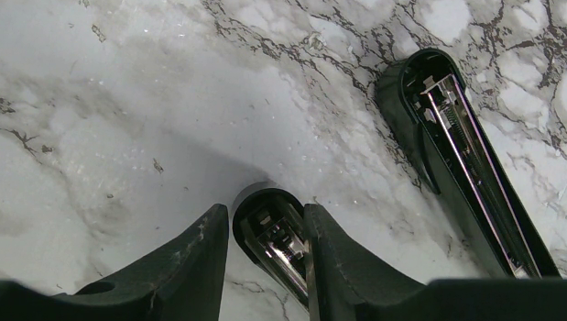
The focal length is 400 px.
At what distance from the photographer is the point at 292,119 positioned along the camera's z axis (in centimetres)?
16.9

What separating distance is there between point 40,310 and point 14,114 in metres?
0.137

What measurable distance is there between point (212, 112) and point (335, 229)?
0.075 meters

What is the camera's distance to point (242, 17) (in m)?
0.156

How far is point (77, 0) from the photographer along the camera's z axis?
5.61 inches

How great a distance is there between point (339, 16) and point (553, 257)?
178mm

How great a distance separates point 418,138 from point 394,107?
0.016 meters

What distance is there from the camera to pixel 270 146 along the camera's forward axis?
169mm

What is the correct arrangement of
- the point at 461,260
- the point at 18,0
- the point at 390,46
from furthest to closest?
the point at 461,260, the point at 390,46, the point at 18,0

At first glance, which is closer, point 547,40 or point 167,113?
point 167,113

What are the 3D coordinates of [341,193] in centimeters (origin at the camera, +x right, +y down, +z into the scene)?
(2.6, 1.5, 18.0)

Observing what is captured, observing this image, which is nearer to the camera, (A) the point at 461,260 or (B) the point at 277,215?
(B) the point at 277,215

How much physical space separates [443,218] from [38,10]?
19.4 cm

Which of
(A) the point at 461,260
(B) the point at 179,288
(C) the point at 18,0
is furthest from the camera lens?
(A) the point at 461,260

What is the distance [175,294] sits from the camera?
0.071 meters

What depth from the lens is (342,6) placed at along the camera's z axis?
16.4 cm

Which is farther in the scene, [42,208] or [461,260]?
[461,260]

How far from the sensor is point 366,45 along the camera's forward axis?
169 millimetres

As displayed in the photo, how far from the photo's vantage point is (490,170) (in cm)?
16.3

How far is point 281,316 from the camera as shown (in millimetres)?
187

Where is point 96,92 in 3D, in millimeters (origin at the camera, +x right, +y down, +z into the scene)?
(-71, -26, 150)

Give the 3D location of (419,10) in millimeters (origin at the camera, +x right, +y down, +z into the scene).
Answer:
(59, -65, 171)

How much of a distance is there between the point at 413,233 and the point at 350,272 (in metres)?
0.123
